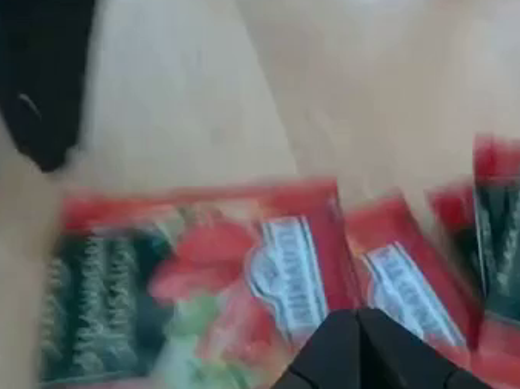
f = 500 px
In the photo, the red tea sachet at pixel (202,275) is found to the left of the gripper.
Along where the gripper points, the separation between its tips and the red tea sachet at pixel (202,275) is 2.7 centimetres.
